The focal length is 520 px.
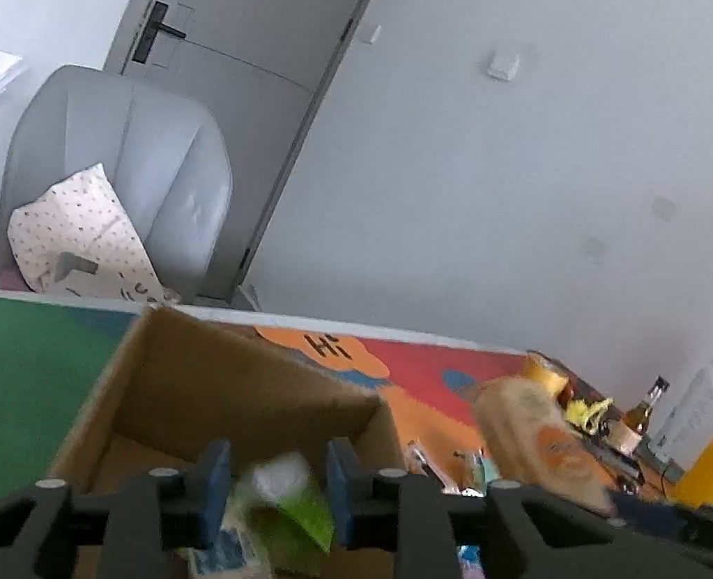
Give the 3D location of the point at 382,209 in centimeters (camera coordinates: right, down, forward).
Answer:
(9.2, -27.8, 179.7)

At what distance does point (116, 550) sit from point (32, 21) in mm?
1903

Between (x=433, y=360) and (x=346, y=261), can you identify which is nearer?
(x=433, y=360)

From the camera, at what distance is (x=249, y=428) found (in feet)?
1.05

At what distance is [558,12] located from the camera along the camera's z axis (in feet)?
4.39

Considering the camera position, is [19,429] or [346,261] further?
[346,261]

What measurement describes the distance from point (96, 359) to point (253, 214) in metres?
1.95

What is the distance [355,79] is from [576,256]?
121.7cm

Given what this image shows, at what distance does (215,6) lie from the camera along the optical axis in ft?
5.59

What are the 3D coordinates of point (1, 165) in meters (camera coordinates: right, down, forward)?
(-1.245, -0.476, 1.507)

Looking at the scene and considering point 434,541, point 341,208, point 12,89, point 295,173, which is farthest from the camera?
point 295,173

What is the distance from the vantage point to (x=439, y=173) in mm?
1623

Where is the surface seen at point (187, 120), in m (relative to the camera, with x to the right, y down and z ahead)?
(-0.361, -0.379, 1.059)

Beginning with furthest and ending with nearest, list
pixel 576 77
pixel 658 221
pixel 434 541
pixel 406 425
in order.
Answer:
1. pixel 576 77
2. pixel 658 221
3. pixel 406 425
4. pixel 434 541

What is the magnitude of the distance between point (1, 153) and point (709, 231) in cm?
214.4

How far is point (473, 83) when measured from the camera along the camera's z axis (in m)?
1.56

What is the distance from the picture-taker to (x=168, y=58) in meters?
1.71

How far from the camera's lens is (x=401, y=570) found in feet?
0.22

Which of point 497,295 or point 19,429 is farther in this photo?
point 497,295

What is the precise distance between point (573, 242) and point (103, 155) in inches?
44.45

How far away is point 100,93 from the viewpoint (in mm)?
934

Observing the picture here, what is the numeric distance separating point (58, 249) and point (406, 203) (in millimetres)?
1142

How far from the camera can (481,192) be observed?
1.50 metres
